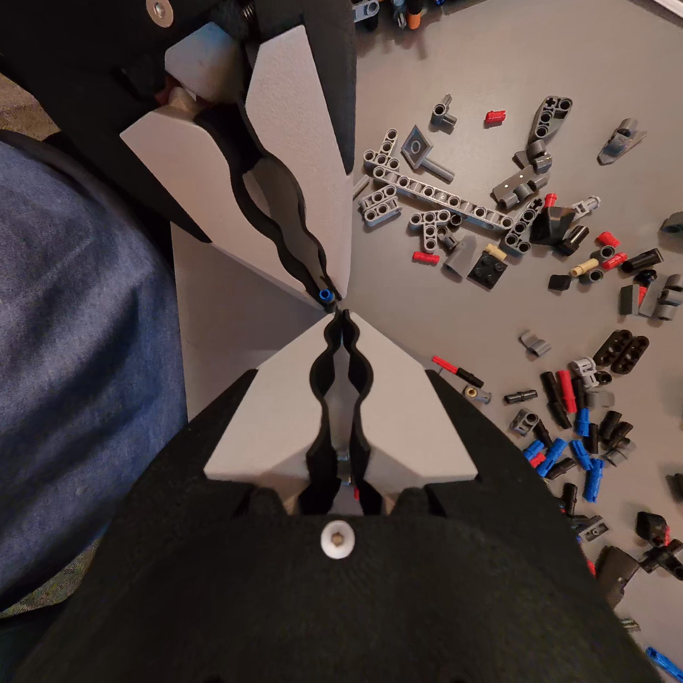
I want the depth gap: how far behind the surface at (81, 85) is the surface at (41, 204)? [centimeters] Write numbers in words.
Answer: Eleven centimetres.
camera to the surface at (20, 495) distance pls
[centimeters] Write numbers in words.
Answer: Seventeen centimetres.
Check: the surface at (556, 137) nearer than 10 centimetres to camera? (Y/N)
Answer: N.
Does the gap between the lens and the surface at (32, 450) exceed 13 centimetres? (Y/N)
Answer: Y.
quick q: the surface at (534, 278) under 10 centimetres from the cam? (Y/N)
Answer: N.
